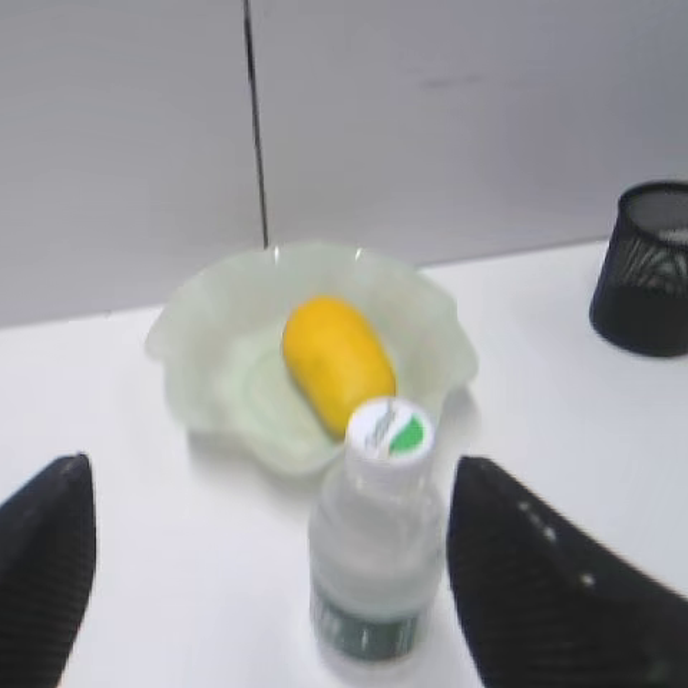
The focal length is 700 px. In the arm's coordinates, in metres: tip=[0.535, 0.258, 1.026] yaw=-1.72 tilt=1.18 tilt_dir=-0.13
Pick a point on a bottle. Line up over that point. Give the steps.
Bottle: at (377, 516)
Spot straight below the gripper: below the picture
Gap right in the picture ≈ 0.038 m
Gap up in the picture ≈ 0.072 m
Picture right, in the arm's axes = (cos(yaw), sin(yaw)) = (cos(-1.72), sin(-1.72)) = (-0.149, -0.989)
Picture up, in the arm's axes = (-sin(yaw), cos(yaw)) = (0.989, -0.149)
Move = gap right × picture right + gap up × picture up = 0.038 × (-0.149, -0.989) + 0.072 × (0.989, -0.149) = (0.066, -0.048) m
New position = tip + move = (0.535, 0.258) + (0.066, -0.048) = (0.601, 0.210) m
Length of the move = √(0.066² + (-0.048)²) = 0.082 m
Lined up before moving (within 0.02 m)? 0.082 ≥ 0.02, so no
